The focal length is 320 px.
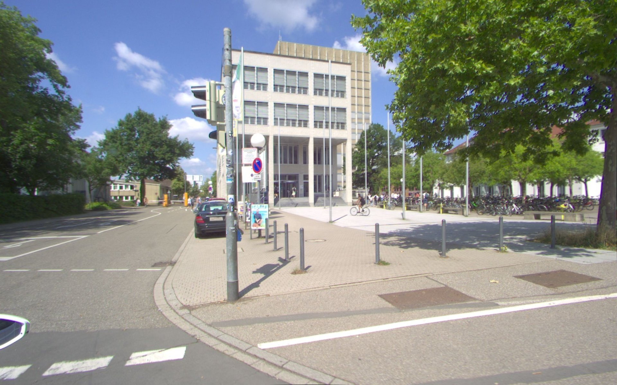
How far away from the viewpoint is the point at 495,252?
7.55 metres

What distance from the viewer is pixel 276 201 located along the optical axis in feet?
138

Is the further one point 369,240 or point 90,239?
point 90,239

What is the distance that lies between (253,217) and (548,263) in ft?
28.6

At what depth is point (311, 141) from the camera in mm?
42083

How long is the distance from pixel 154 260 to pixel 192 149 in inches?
2642

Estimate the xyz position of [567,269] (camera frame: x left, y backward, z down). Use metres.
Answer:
(-4.88, -5.95, 1.29)

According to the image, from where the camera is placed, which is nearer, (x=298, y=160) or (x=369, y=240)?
(x=369, y=240)

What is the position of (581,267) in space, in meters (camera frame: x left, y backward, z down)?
(-5.22, -6.03, 1.28)

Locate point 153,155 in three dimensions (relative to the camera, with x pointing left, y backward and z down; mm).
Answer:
(30814, -62686, -8181)

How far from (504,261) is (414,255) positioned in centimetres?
182

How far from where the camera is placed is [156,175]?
69.0 meters

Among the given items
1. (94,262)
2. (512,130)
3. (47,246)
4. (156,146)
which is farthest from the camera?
(156,146)

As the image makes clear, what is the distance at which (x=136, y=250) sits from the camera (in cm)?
968

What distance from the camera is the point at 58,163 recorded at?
1054 inches

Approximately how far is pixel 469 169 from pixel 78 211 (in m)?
38.2

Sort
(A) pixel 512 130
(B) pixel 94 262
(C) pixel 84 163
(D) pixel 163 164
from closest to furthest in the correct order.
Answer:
(B) pixel 94 262
(A) pixel 512 130
(C) pixel 84 163
(D) pixel 163 164

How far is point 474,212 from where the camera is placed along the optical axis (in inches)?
1078

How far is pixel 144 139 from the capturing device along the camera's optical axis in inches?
2300

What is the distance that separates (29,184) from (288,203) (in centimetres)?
2593

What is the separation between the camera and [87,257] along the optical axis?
27.9 feet

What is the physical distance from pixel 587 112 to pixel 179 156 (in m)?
61.7

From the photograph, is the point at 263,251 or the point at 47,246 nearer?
the point at 263,251
